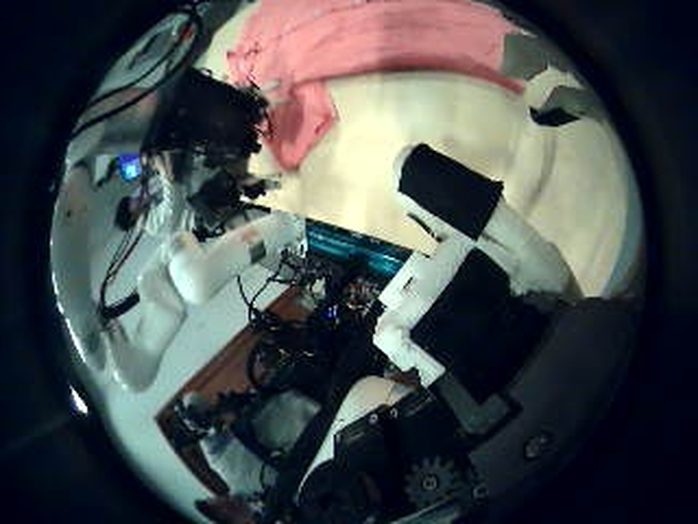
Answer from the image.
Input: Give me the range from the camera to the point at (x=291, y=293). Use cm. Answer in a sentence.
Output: From the viewpoint of this photo, the point at (x=291, y=293) is 194.5 cm away.
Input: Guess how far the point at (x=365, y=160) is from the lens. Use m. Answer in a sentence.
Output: The point at (x=365, y=160) has a depth from the camera of 0.236 m.
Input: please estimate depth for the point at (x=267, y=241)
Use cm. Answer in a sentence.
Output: In camera coordinates, the point at (x=267, y=241) has a depth of 36.7 cm.
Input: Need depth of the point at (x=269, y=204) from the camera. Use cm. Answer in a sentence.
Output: Measured from the camera, the point at (x=269, y=204) is 40.0 cm away.
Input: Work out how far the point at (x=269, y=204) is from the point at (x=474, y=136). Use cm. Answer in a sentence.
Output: distance from the point at (x=269, y=204) to the point at (x=474, y=136) is roughly 44.6 cm
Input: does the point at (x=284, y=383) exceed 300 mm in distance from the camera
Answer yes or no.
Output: Yes.
